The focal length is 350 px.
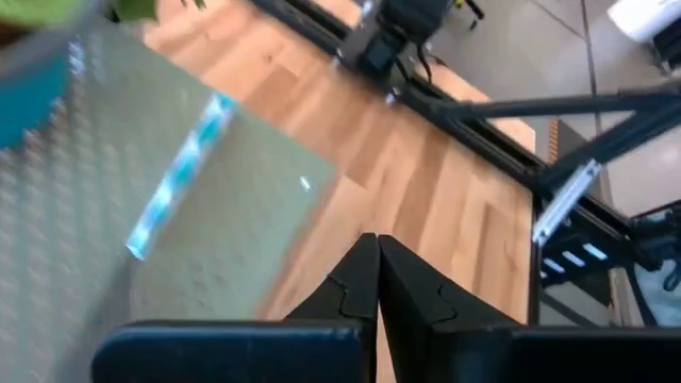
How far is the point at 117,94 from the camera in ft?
0.710

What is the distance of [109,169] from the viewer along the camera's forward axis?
7.54 inches

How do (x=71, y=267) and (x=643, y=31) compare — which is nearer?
(x=71, y=267)

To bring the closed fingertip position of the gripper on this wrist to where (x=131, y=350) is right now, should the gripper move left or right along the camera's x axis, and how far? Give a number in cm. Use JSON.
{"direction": "left", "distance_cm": 3.2}

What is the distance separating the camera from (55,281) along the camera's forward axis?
157mm

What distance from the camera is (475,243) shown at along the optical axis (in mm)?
493

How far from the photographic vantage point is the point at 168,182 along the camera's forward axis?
19.8cm

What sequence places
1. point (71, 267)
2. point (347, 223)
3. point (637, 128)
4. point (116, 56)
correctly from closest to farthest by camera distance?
point (71, 267)
point (116, 56)
point (347, 223)
point (637, 128)

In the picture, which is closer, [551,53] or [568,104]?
[568,104]

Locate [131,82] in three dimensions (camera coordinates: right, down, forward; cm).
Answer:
(-13.9, -7.4, 22.4)

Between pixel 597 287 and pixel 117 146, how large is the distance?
2229mm

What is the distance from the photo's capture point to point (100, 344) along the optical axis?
0.499 feet

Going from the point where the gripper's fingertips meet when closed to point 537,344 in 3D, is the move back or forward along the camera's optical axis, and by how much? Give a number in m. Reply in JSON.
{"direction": "back", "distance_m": 0.075}

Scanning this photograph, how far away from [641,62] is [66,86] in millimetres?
4902

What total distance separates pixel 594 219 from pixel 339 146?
483 mm

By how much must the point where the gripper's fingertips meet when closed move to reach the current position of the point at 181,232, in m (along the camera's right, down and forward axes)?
(-0.100, 0.002, 0.081)

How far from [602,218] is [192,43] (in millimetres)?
744

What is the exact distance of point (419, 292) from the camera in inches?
2.71

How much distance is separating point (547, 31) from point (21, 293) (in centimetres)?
419.5

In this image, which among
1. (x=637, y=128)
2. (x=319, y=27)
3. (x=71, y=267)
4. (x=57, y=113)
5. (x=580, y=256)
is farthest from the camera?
(x=580, y=256)

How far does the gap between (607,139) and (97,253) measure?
615 millimetres

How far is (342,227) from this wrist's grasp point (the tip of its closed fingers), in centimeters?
30.8

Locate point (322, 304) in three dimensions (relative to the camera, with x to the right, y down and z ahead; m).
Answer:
(-0.004, 0.020, 0.063)

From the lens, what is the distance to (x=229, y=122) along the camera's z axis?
9.35 inches

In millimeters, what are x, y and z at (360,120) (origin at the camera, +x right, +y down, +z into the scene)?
(26, -111, 520)

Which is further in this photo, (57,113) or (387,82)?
(387,82)

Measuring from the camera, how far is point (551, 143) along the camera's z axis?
2280mm
